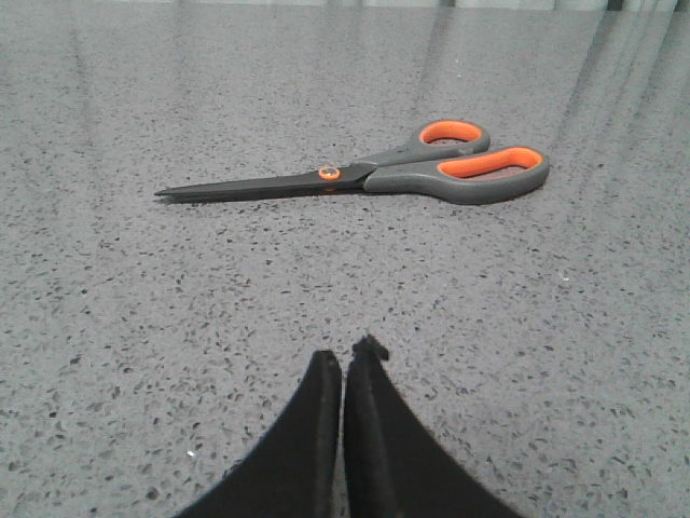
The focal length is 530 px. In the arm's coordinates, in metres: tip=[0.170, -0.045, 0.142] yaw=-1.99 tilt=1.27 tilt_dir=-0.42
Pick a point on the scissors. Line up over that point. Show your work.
Scissors: at (478, 175)
Spot straight below the gripper: (333, 483)
Gap right in the image: about 0.073 m
Gap up in the image: about 0.170 m
Image right, in the arm's axes = (cos(yaw), sin(yaw)) = (cos(-1.99), sin(-1.99)) = (-0.407, -0.913)
Image up, in the arm's axes = (-sin(yaw), cos(yaw)) = (0.913, -0.407)
Move = gap right * image right + gap up * image up = 0.073 * (-0.407, -0.913) + 0.170 * (0.913, -0.407) = (0.125, -0.136) m
Goal = tip + move = (0.170, -0.045) + (0.125, -0.136) = (0.295, -0.181) m
Distance to move = sqrt(0.125^2 + (-0.136)^2) = 0.185 m
Lined up before the move (within 0.02 m)? 0.185 >= 0.02, so no
